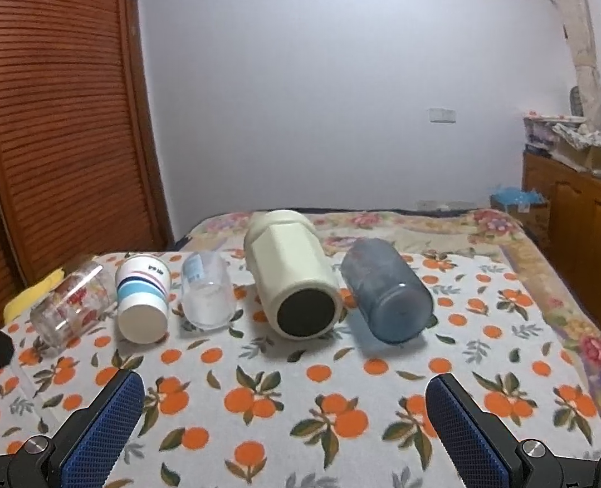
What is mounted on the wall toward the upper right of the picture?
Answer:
It is a white wall plate that looks like a switch or socket.
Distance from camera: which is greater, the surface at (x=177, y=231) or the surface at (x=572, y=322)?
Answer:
The surface at (x=177, y=231), it's more distant.
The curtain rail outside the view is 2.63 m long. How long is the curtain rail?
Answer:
2.63 m
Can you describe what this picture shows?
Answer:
An open gripper faces a row of bottles and cups lying on a white cloth with orange fruit and leaves, with a slatted brown door on the left and a pale wall behind.
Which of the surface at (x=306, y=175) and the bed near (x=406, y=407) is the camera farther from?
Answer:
I'd go with the surface at (x=306, y=175).
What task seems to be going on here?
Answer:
The open gripper seems about to pick up one of the containers lying in a row, though nothing is held yet.
